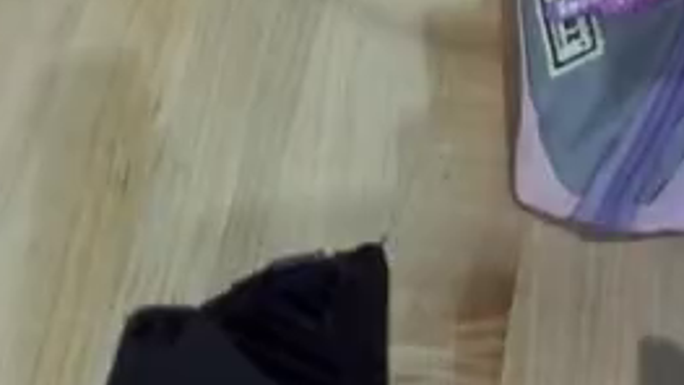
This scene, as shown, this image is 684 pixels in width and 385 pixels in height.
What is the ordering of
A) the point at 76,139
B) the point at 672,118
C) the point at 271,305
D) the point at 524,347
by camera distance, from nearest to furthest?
the point at 271,305, the point at 672,118, the point at 524,347, the point at 76,139

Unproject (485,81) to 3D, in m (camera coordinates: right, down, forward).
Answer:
(0.055, -0.042, 0.361)

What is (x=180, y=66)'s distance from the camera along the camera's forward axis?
0.367 m

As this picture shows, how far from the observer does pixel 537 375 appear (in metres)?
0.323

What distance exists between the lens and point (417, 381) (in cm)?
32.3

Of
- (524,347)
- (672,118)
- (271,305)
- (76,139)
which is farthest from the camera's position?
(76,139)

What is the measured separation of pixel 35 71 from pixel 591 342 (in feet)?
0.755

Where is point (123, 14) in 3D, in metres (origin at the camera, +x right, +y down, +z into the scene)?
(-0.085, -0.069, 0.375)

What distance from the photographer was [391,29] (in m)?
0.369

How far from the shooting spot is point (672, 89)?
0.910 ft

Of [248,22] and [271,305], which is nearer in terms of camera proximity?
[271,305]

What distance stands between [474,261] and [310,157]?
0.235 ft

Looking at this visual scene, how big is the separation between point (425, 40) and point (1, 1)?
0.546 ft

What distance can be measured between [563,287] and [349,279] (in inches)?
7.35

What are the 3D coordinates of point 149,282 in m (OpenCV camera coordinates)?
(-0.068, 0.032, 0.339)

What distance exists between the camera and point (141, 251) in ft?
1.124

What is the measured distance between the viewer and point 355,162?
0.351 meters

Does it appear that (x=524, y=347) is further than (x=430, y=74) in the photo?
No

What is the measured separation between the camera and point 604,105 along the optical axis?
29.5 centimetres

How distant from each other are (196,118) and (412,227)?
9.1cm

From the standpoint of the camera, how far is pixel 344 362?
143 mm

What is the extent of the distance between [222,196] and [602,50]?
0.144 m
